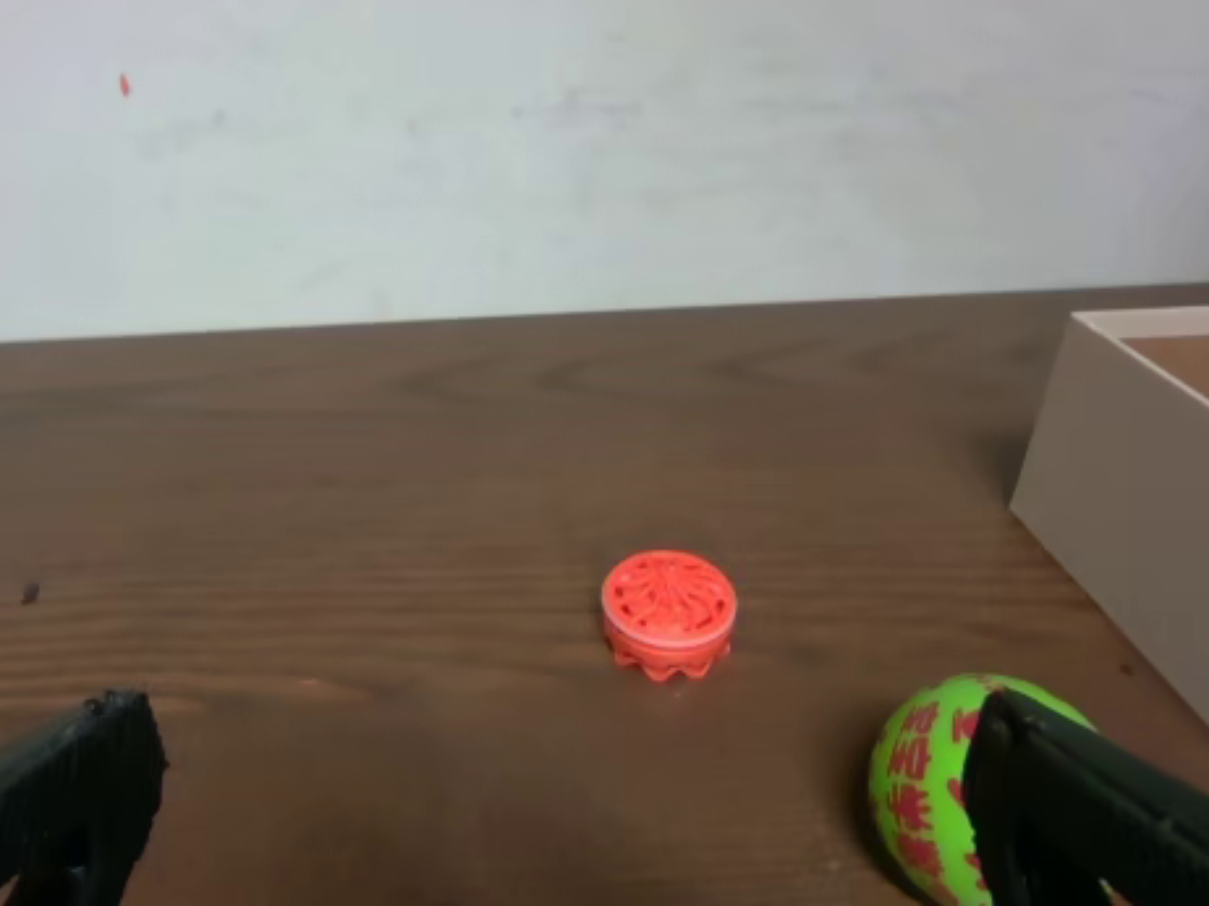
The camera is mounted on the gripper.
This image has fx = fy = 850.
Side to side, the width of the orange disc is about 4.9 cm.
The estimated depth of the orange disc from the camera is 33.2 cm.
